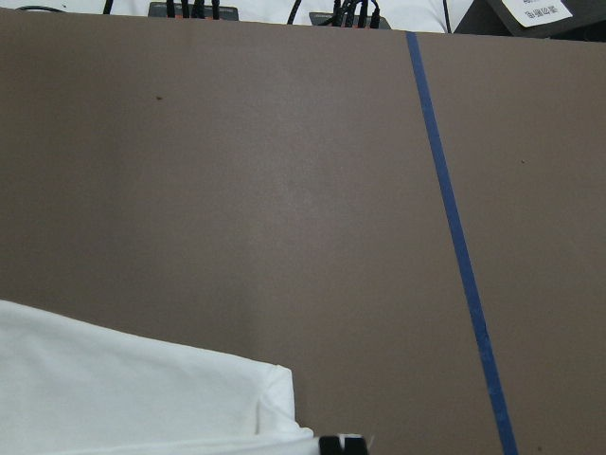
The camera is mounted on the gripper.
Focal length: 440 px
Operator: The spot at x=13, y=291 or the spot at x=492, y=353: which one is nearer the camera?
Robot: The spot at x=13, y=291 is nearer the lens.
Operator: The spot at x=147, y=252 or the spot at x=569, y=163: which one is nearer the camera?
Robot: The spot at x=147, y=252 is nearer the lens.
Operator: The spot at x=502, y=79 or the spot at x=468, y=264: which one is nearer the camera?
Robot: The spot at x=468, y=264 is nearer the lens.
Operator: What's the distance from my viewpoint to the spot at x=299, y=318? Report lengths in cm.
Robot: Roughly 28.1 cm.
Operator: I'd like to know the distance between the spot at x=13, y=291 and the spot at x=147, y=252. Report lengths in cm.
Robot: Around 7.7 cm.
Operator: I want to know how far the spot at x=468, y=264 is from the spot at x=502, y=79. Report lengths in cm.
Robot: roughly 18.9 cm
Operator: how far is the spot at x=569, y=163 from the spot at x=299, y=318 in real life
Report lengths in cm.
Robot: Best guess: 27.2 cm.
